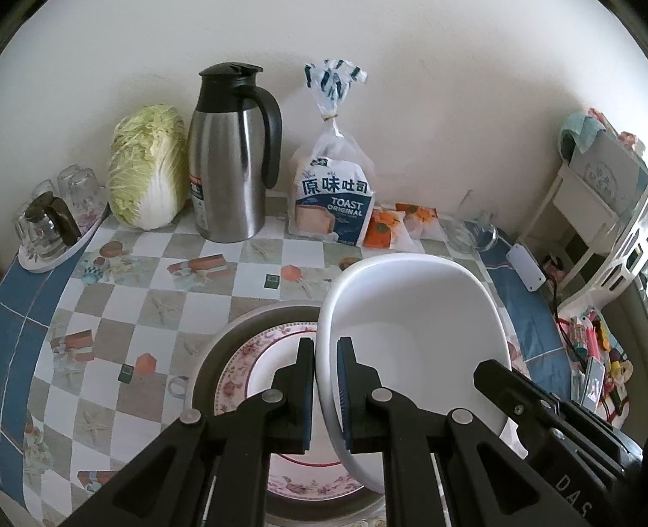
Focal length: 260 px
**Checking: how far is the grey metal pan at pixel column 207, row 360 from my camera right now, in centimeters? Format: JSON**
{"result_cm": 22.2}

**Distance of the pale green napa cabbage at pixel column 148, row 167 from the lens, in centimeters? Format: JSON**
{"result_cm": 29.9}

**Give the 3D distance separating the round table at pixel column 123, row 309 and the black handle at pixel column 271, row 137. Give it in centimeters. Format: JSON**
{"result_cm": 31.1}

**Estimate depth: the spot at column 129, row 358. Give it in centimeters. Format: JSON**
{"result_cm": 25.0}

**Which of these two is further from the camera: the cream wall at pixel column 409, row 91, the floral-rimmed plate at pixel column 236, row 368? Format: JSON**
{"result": "cream wall"}

